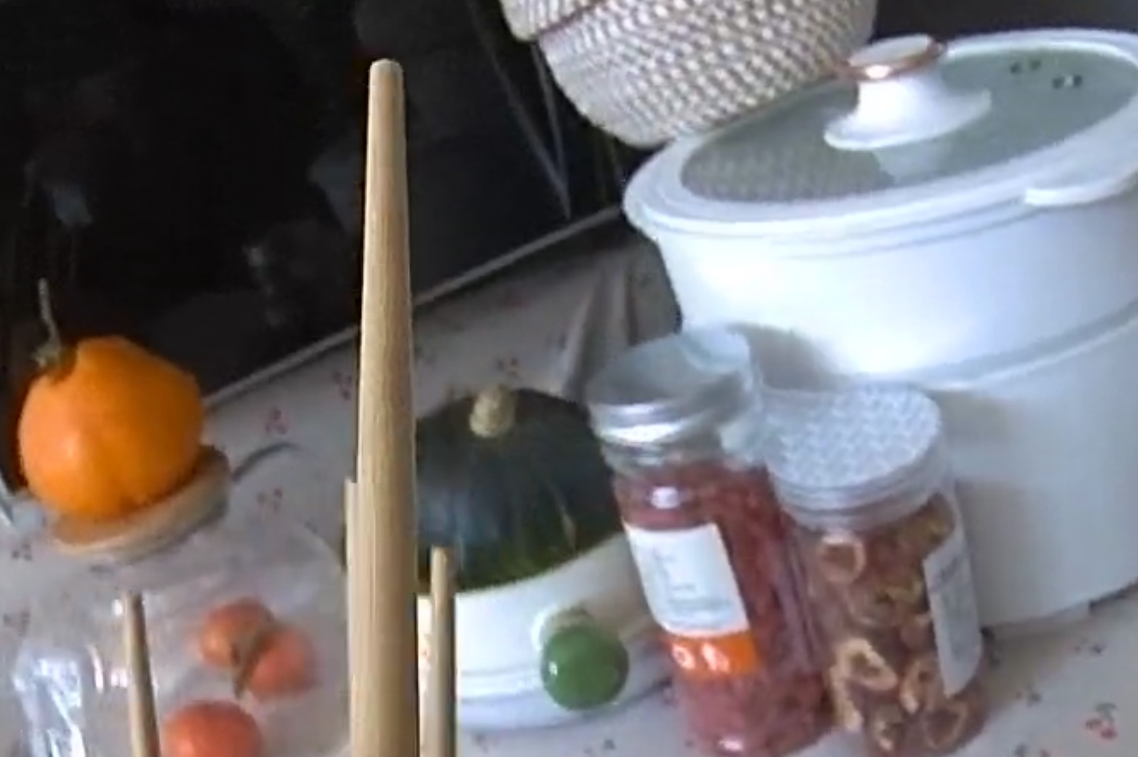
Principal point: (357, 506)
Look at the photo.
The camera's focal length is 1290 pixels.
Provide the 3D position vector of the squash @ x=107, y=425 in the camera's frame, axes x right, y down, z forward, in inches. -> [-4.5, -1.0, 20.3]
